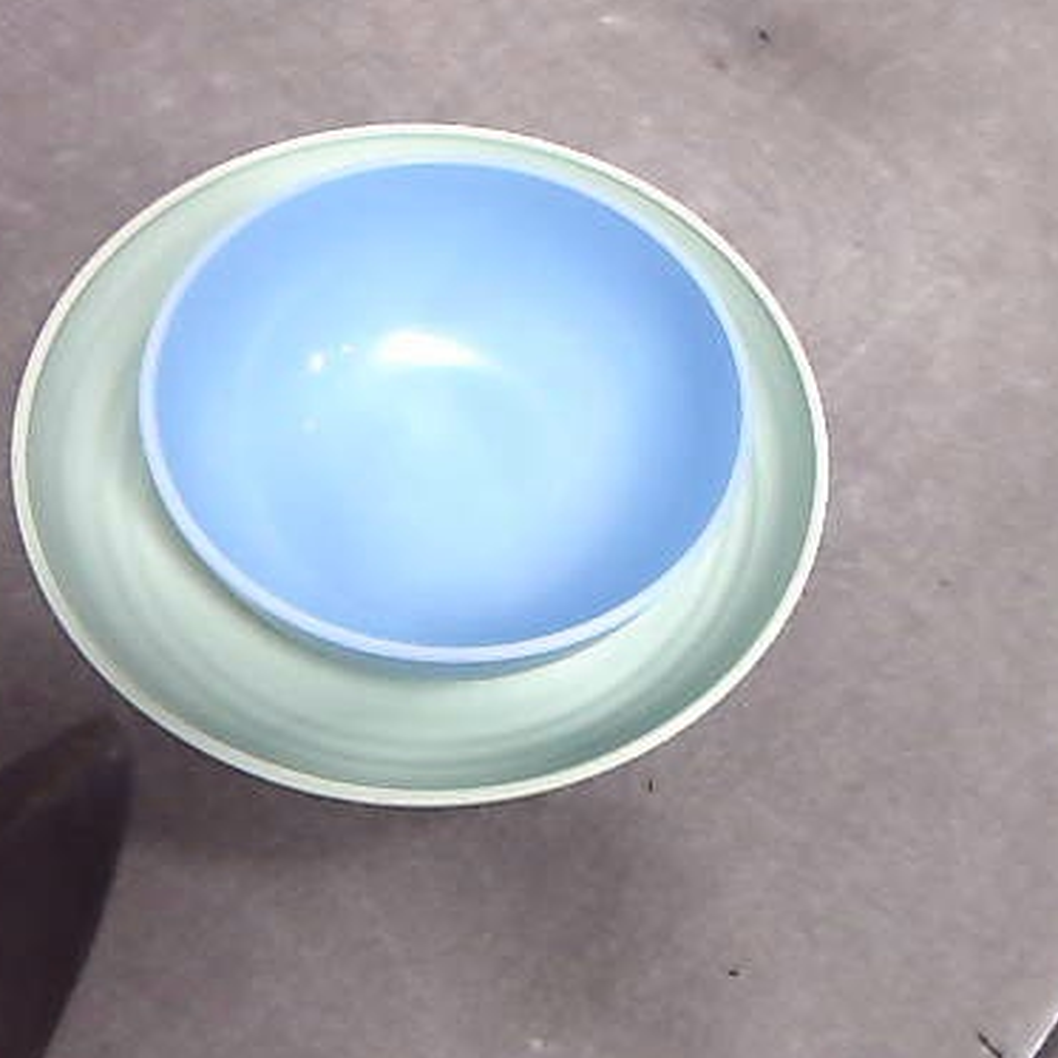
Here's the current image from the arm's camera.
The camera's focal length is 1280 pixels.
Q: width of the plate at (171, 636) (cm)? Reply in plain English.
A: The real width of the plate at (171, 636) is roughly 17.2 cm.
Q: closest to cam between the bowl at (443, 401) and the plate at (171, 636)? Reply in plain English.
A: Between the bowl at (443, 401) and the plate at (171, 636), the one closer to the camera is the plate.
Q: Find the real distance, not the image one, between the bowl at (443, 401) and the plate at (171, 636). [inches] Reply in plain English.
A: As the crow flies, the bowl at (443, 401) to the plate at (171, 636) is 4.2 in.
